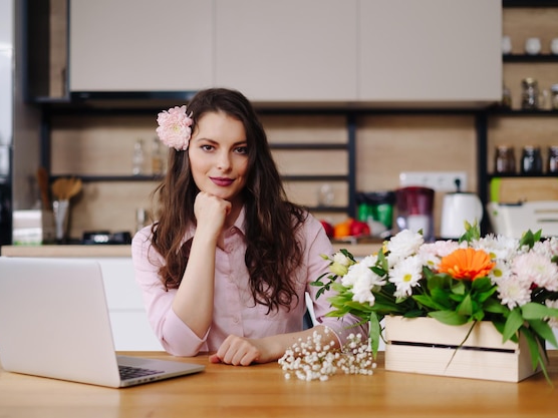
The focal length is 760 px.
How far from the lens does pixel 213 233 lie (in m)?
1.65

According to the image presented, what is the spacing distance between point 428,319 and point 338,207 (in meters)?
2.55

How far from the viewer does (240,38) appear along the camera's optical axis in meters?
3.45

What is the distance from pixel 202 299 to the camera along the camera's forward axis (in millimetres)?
1576

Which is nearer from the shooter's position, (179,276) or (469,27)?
(179,276)

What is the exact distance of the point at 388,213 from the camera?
12.3 ft

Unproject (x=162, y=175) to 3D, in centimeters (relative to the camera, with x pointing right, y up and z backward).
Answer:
(-58, 16, -376)

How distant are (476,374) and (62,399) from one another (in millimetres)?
625

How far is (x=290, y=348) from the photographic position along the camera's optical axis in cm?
140

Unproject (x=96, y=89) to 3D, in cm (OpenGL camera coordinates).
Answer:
(-84, 55, -349)

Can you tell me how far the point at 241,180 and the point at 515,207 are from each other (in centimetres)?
206

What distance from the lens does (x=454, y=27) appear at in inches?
136

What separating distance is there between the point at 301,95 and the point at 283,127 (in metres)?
0.38

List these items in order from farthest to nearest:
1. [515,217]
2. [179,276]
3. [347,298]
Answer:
[515,217]
[179,276]
[347,298]

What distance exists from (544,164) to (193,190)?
2477mm

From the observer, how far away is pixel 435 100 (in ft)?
11.4

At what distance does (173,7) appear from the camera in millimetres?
3455

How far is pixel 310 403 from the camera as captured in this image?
1032 mm

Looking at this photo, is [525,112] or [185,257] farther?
[525,112]

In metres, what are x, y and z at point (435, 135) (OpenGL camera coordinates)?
(0.78, 0.37, -3.82)

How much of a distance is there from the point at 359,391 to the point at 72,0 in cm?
288

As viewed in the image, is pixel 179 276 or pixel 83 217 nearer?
pixel 179 276

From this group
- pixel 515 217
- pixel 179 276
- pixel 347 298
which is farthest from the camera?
pixel 515 217
